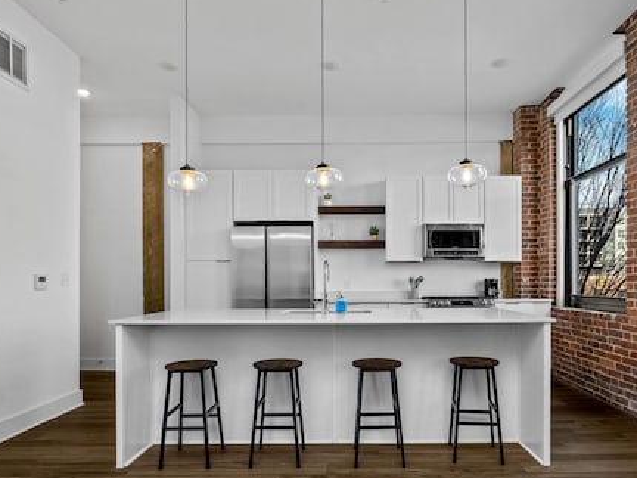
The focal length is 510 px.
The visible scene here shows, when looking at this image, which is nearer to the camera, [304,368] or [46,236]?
[304,368]

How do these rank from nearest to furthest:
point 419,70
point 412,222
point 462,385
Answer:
point 462,385
point 419,70
point 412,222

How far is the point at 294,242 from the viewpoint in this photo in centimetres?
586

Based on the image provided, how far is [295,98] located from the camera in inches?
227

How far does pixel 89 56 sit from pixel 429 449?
4.40m

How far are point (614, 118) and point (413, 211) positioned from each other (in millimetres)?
2245

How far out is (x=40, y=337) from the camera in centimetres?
408

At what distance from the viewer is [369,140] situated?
6336 mm

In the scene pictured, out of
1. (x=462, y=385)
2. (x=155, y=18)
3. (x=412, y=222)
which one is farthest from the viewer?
(x=412, y=222)

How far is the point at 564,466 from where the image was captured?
289 centimetres

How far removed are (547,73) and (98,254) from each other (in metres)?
5.54

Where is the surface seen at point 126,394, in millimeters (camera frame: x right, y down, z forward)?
(-1167, 952, 3177)

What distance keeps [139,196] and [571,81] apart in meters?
5.10

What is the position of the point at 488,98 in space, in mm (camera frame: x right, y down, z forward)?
(1945, -1601, 5670)

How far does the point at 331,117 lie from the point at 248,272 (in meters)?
2.19

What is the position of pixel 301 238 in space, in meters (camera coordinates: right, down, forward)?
(-0.18, -0.01, 5.87)

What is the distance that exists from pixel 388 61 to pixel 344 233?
224 cm

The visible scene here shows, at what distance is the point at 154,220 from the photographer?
250 inches

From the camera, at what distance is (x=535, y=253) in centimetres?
597

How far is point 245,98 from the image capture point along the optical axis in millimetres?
5808

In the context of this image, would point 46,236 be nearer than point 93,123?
Yes

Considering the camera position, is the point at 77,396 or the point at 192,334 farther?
the point at 77,396

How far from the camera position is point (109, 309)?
6.43 m
